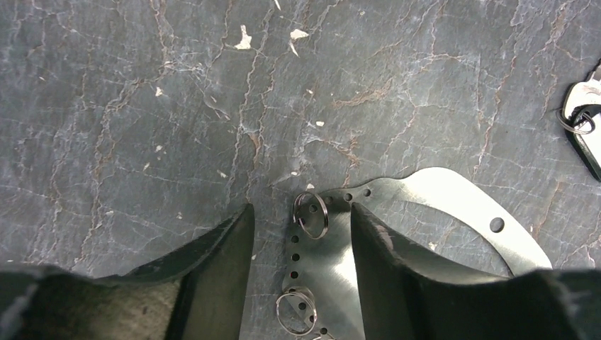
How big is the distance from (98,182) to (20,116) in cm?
4.4

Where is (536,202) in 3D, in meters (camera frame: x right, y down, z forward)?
(0.125, 0.017, 0.164)

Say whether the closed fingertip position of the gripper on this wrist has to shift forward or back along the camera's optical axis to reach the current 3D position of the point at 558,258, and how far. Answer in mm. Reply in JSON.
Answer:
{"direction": "forward", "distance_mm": 21}

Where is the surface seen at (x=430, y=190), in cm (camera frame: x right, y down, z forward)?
(6.5, 1.0, 15.8)

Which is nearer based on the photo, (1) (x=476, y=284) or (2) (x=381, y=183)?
(1) (x=476, y=284)

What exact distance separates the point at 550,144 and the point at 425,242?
0.08m

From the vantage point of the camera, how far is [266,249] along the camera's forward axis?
158 mm

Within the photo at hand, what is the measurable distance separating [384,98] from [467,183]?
2.47 inches

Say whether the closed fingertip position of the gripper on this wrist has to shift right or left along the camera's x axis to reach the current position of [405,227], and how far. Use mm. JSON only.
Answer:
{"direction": "right", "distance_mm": 54}

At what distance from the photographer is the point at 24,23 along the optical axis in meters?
0.13

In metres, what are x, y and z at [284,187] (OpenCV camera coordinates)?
(-0.010, 0.008, 0.153)

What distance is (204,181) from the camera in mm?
149

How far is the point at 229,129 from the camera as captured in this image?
0.480ft

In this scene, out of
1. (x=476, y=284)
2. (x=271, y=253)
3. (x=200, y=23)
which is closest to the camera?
(x=476, y=284)

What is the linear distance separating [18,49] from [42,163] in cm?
5.1

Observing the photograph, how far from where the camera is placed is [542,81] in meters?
0.15

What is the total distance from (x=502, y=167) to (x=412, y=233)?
58mm

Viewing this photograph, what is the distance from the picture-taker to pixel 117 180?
0.15m

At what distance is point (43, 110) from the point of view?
13.9 cm

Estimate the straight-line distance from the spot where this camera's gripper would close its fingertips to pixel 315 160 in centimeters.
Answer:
2.5

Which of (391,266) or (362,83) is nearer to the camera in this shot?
(391,266)

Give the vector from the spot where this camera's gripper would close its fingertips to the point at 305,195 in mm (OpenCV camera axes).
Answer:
(2, -6, 5)

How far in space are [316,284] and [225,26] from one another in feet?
0.44

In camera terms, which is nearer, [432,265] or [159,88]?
[432,265]

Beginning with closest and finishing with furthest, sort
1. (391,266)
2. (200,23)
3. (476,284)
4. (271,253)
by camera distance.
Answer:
(476,284)
(391,266)
(200,23)
(271,253)

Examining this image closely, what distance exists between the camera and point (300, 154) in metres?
0.15

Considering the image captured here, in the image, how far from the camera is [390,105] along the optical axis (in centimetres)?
15.0
